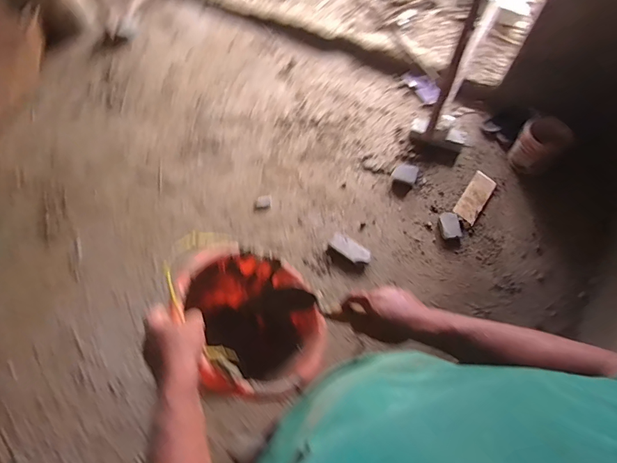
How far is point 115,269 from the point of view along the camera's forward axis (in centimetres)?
160.4

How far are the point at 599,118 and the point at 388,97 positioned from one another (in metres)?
0.913

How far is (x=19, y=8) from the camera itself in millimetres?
1958

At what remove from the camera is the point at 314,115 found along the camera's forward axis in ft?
6.342

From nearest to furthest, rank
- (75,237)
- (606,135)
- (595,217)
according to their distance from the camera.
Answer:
(606,135), (595,217), (75,237)

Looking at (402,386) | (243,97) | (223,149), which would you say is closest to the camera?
(402,386)

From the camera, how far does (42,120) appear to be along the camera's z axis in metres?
1.952

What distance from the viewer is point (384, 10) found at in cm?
231.6

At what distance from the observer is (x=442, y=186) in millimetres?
1753

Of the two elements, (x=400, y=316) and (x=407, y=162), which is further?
(x=407, y=162)

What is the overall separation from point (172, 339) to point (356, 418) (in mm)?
281

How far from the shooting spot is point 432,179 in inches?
69.17

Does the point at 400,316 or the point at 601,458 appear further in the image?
the point at 400,316

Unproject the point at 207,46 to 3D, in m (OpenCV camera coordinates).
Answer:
(-0.564, -1.039, 2.209)

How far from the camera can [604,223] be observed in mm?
1487

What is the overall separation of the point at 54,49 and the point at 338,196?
1.760 m

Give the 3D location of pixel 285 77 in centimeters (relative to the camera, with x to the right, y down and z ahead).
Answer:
(-12.0, -81.4, 208.7)

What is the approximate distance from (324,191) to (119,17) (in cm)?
153.7

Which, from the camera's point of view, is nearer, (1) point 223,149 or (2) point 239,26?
(1) point 223,149

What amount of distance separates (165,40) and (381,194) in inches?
58.74

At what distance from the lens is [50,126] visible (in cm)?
194.5

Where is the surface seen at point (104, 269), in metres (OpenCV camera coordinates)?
(-0.829, 0.156, 1.605)

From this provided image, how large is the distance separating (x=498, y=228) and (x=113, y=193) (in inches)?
65.08
